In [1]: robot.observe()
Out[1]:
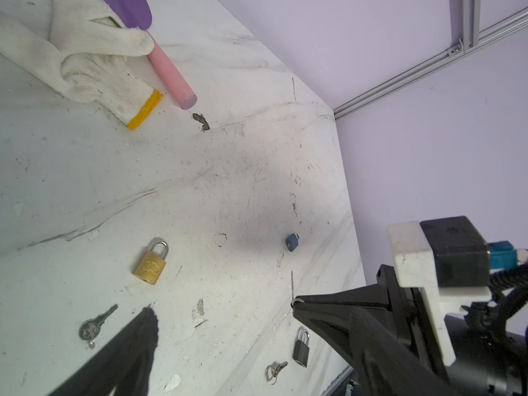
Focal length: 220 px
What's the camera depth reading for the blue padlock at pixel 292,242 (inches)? 17.1 inches
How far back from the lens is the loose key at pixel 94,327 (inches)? 7.6 inches
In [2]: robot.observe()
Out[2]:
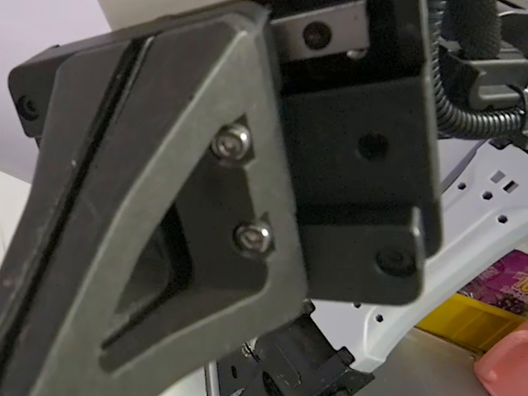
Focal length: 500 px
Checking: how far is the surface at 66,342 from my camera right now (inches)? 2.8 inches
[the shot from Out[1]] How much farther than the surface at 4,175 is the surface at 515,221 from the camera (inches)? 15.4 inches
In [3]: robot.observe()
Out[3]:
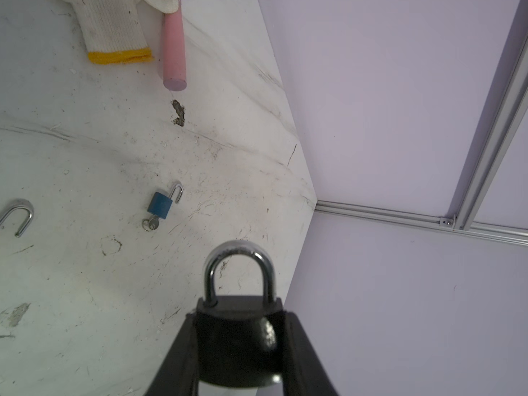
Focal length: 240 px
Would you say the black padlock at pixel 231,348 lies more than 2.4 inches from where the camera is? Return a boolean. true
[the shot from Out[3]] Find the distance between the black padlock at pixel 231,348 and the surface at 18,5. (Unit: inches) 10.5 inches
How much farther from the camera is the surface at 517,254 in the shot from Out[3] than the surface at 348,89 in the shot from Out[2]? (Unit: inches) 21.0 inches
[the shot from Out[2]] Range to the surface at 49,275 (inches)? 3.0 inches
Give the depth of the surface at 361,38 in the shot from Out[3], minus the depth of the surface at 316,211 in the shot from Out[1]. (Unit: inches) -4.5 inches
